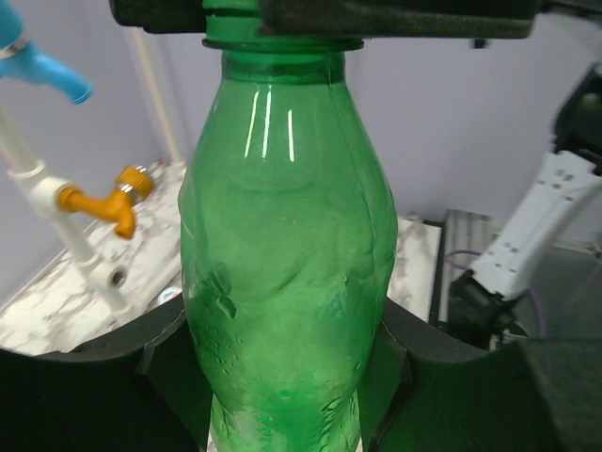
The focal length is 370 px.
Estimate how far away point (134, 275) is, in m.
0.70
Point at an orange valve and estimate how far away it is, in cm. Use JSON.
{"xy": [122, 198], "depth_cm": 39.4}
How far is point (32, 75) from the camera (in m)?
0.28
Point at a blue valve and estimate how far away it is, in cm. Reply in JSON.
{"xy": [42, 71], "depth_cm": 27.3}
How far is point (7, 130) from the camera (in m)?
0.36
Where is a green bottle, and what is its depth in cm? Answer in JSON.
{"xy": [287, 264], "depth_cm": 7.4}
